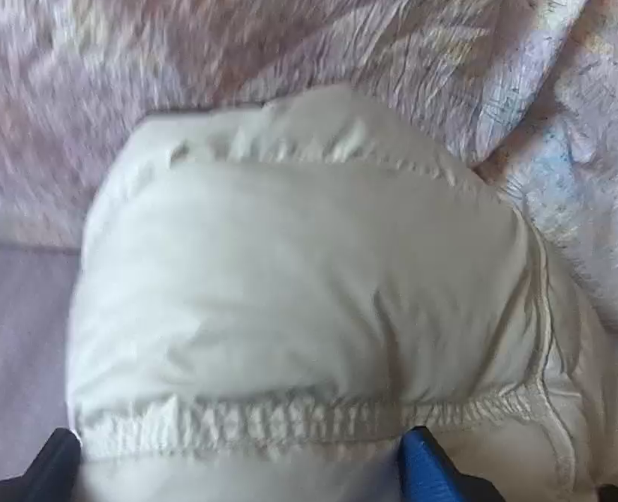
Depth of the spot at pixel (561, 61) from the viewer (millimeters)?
251mm
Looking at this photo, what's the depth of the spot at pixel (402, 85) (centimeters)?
22.1cm
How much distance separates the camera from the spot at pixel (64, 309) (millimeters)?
196mm
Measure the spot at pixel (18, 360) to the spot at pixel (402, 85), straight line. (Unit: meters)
0.224m
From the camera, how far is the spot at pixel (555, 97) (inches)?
10.3in
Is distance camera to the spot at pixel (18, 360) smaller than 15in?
yes
